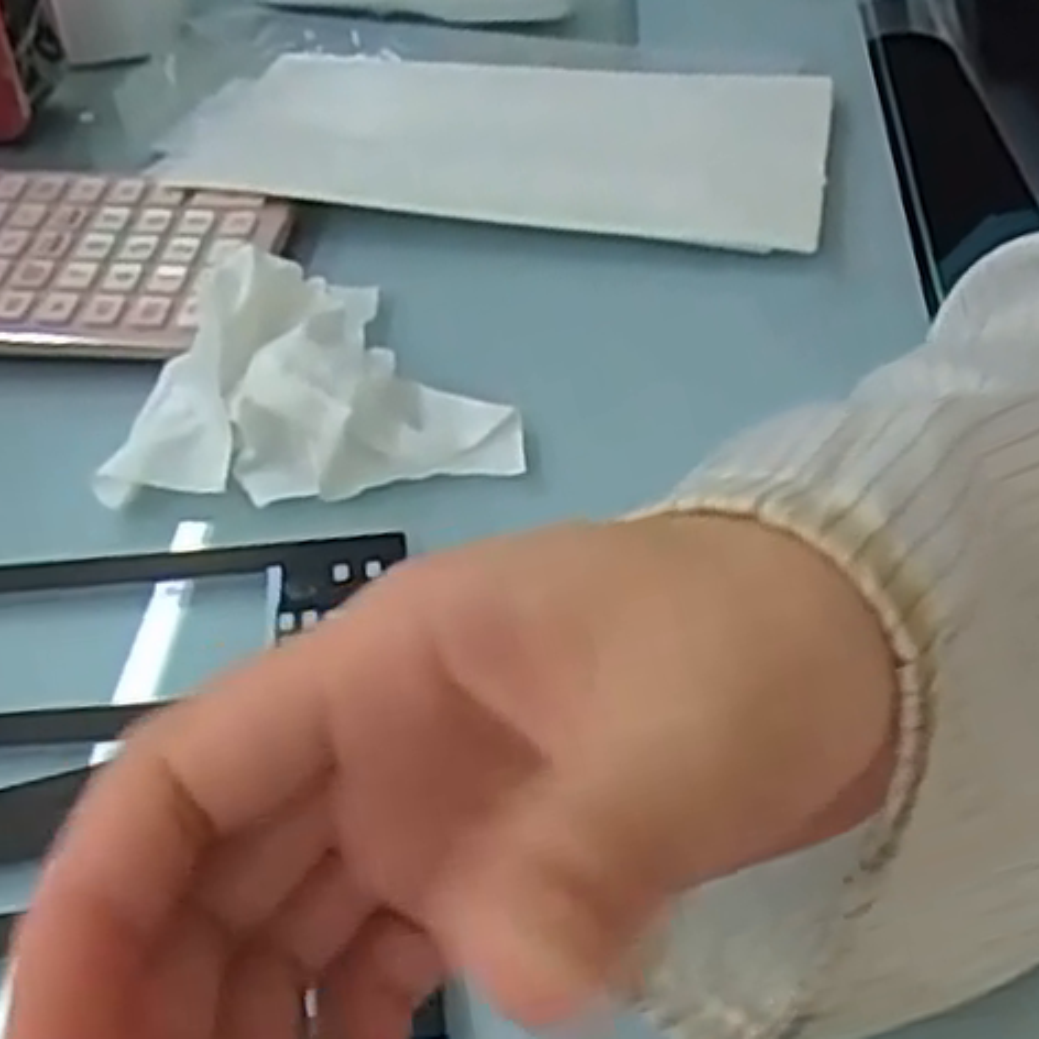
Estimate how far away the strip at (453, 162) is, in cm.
56.3
